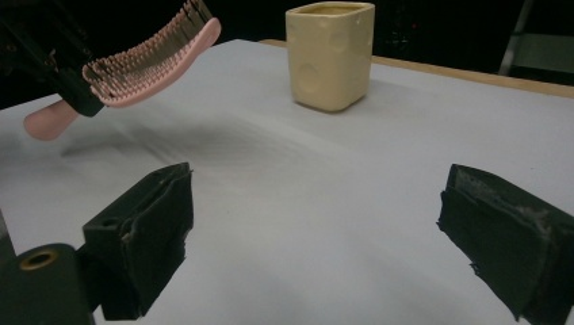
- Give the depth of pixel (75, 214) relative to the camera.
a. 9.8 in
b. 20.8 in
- a
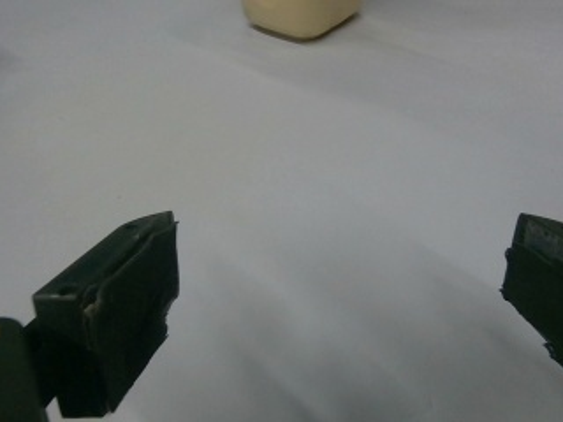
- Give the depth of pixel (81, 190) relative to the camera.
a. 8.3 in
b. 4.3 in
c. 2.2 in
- a
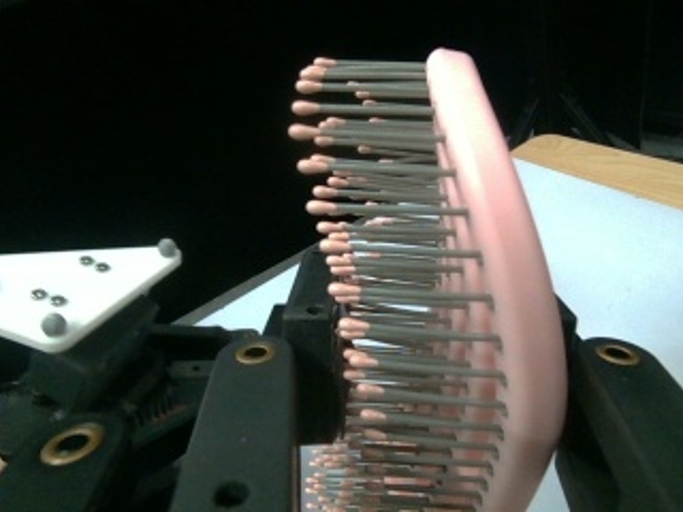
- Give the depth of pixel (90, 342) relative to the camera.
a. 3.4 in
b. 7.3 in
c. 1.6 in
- b
